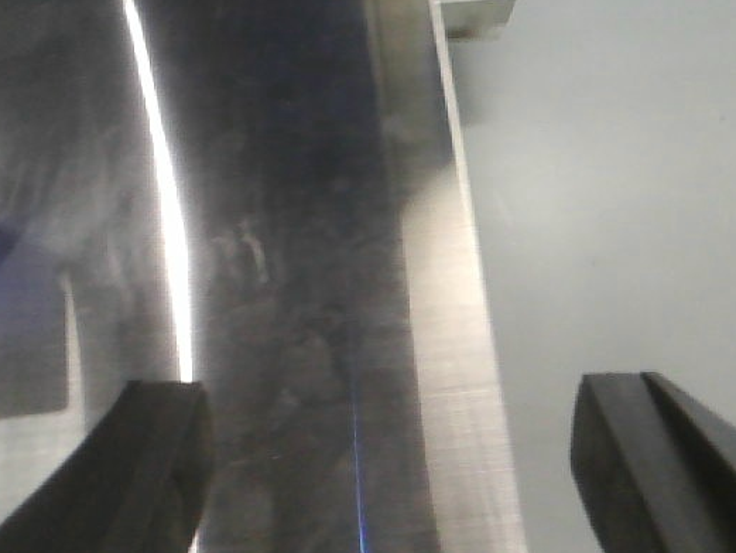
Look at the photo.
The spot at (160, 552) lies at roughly nine centimetres from the camera.
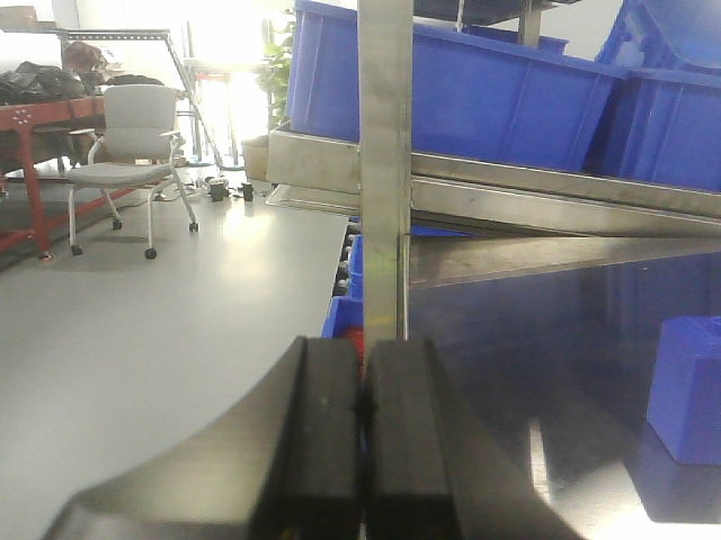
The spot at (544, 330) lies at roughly forty-seven centimetres from the camera.
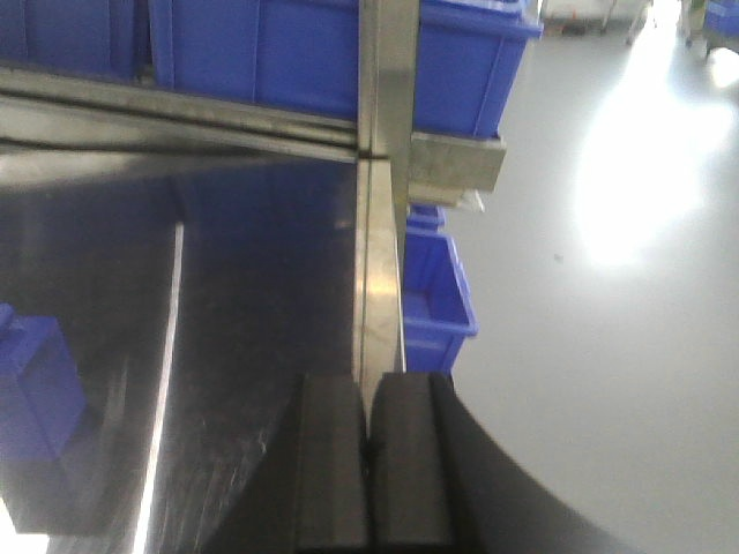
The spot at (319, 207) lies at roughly fifty-nine centimetres from the camera.
